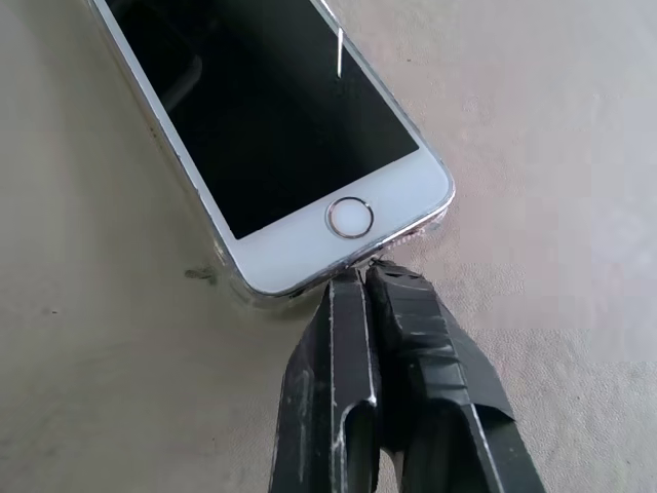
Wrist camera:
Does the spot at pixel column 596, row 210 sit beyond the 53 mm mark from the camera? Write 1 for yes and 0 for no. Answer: 1
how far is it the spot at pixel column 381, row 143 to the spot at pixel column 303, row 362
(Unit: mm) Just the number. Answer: 65
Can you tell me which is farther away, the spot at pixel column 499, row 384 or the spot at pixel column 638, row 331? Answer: spot at pixel column 638, row 331
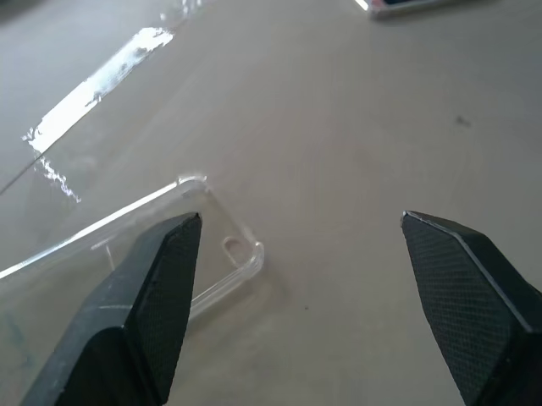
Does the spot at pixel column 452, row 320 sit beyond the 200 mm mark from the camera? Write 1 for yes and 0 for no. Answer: 0
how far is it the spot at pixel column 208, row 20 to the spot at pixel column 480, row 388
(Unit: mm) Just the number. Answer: 270
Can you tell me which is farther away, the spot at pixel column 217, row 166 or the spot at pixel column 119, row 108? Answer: spot at pixel column 119, row 108
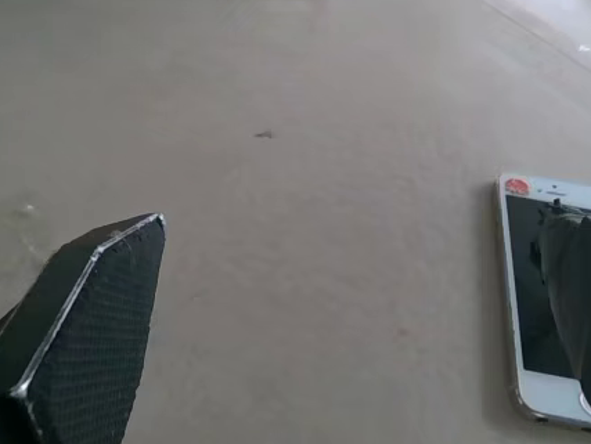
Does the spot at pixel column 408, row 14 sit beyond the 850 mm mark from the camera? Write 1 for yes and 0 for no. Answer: 0
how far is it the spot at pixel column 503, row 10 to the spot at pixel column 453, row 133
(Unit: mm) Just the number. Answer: 150
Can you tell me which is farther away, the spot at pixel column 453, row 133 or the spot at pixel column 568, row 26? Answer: spot at pixel column 568, row 26
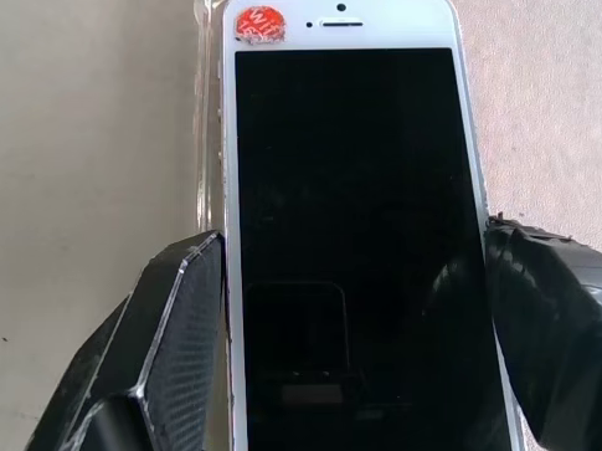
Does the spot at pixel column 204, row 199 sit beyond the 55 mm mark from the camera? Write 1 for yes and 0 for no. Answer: 1
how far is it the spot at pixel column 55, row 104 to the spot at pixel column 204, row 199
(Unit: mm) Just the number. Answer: 41
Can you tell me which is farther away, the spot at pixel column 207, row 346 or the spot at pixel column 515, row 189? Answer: spot at pixel column 515, row 189
